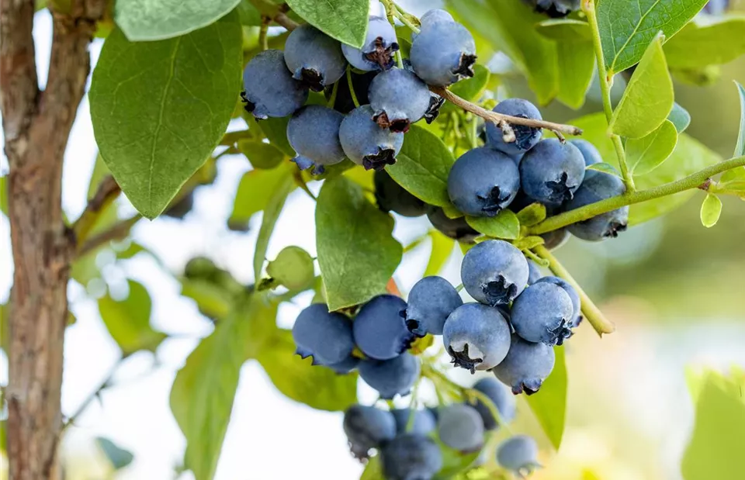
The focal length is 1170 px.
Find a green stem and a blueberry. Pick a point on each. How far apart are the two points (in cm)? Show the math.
Green stem: at (583, 297), depth ≈ 27.8 cm
Blueberry: at (494, 272), depth ≈ 25.6 cm
Offset in the image plane ≈ 2.4 cm
Depth offset = 27.8 - 25.6 = 2.2 cm
Straight-line distance = sqrt(offset in the image plane^2 + depth offset^2) = sqrt(2.4^2 + 2.2^2) = 3.3 cm
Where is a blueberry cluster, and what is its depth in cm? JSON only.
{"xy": [368, 96], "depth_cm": 25.5}
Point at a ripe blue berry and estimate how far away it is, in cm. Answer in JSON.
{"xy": [272, 87], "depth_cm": 26.2}
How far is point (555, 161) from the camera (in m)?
0.272
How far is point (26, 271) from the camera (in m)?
0.358
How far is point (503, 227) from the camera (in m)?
0.270
